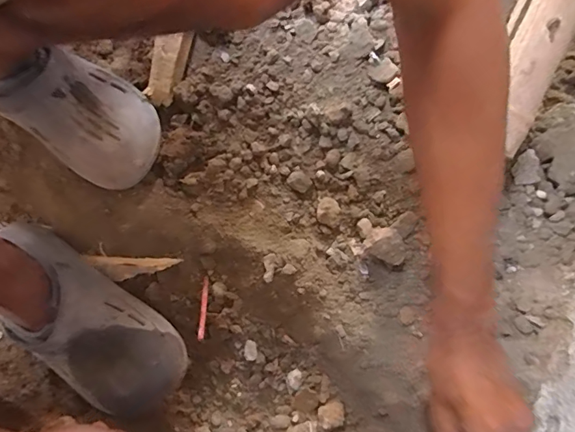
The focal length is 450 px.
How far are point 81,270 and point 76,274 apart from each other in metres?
0.01

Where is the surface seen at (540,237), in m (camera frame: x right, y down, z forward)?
(0.275, 0.023, 0.490)

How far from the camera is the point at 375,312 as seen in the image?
1.614 feet

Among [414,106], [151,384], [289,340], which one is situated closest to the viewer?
[414,106]

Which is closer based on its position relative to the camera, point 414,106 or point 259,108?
point 414,106

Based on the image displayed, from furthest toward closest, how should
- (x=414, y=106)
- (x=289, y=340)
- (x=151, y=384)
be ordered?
(x=289, y=340)
(x=151, y=384)
(x=414, y=106)

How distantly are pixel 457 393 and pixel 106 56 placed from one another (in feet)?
1.82

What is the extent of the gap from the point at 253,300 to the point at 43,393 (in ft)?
0.84

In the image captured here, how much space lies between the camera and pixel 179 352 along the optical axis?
49.5cm

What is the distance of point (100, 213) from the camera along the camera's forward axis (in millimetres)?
535

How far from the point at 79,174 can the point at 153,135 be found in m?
0.10

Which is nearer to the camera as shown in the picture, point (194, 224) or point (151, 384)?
point (151, 384)

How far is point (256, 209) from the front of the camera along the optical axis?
1.752 ft

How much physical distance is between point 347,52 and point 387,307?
0.29 m

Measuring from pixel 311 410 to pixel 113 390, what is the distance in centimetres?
21.4

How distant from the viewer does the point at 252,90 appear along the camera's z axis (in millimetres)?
527

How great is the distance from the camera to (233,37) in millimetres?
524

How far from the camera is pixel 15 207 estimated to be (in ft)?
1.83

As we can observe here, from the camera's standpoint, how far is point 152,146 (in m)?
0.51

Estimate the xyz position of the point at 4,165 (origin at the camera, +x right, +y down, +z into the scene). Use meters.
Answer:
(-0.333, -0.059, 0.529)

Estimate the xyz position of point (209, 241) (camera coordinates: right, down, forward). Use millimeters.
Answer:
(-91, 29, 530)

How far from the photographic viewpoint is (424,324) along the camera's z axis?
490 millimetres
